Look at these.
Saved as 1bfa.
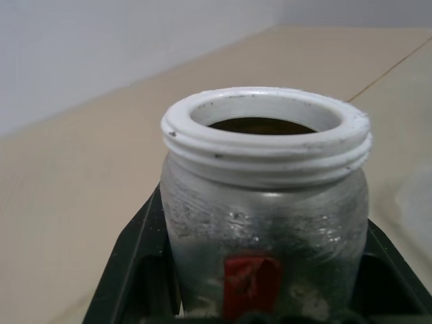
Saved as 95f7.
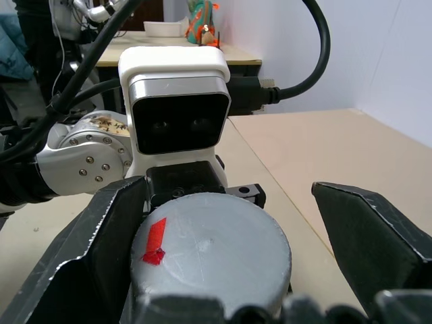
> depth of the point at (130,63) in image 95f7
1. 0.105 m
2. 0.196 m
1
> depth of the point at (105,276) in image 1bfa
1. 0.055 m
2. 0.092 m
1
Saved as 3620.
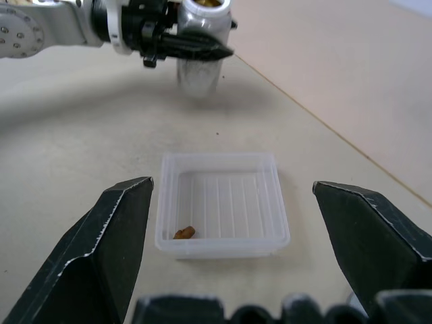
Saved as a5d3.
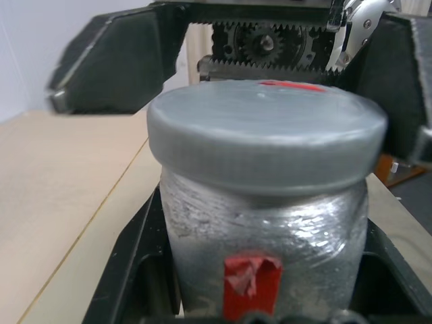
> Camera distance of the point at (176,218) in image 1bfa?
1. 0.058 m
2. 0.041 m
1
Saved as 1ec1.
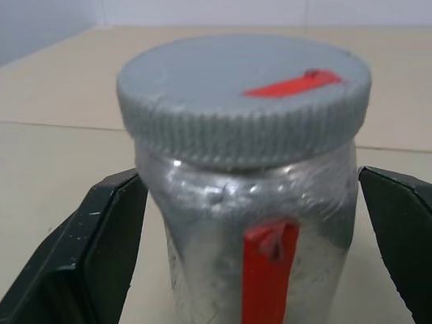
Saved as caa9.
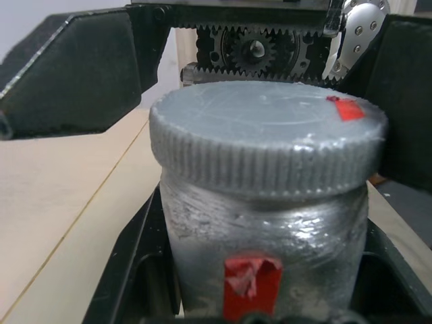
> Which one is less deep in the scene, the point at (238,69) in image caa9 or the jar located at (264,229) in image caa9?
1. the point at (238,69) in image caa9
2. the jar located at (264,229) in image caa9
2
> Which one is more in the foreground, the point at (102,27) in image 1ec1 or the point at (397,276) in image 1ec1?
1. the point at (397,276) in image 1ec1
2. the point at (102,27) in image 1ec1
1
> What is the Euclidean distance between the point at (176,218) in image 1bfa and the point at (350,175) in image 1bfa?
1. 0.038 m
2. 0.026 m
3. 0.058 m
1
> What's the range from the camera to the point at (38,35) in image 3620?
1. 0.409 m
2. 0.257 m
2
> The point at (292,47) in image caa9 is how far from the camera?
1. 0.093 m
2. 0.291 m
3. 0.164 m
1
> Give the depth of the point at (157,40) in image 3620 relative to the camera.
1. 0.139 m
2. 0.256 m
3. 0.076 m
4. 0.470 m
2
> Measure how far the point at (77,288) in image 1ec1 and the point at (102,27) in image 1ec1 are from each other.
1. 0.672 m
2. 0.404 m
1
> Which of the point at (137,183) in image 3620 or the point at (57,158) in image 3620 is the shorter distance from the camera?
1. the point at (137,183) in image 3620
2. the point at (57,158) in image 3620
1
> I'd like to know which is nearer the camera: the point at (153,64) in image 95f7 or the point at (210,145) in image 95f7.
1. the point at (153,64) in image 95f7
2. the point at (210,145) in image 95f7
1
